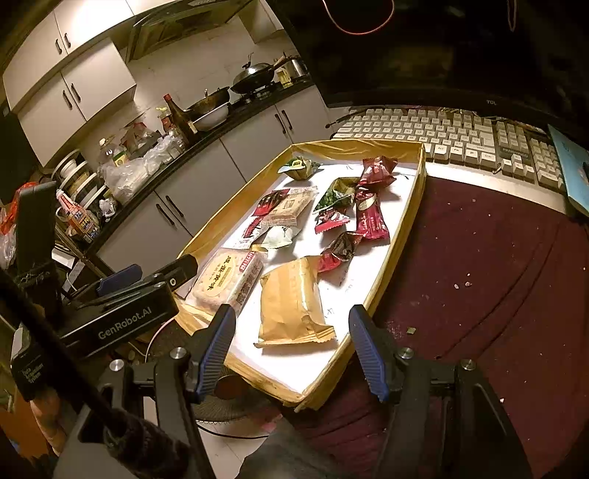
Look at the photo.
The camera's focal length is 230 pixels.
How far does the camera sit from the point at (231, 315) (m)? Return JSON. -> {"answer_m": 0.110}
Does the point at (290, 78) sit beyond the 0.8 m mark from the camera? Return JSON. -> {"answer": true}
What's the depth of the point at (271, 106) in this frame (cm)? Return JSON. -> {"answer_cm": 100.7}
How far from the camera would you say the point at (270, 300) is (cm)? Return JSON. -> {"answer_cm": 17.9}
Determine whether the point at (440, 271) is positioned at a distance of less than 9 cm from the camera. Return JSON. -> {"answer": false}
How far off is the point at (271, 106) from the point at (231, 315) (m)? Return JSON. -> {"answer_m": 1.188}
